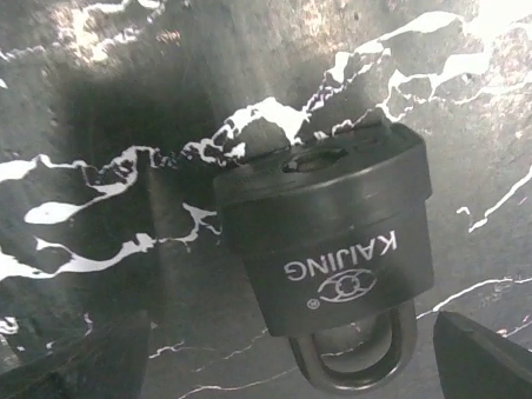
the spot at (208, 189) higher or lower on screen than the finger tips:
higher
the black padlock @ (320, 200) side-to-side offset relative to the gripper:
right: 7 mm
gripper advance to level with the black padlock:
10 mm
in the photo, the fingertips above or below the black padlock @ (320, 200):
below
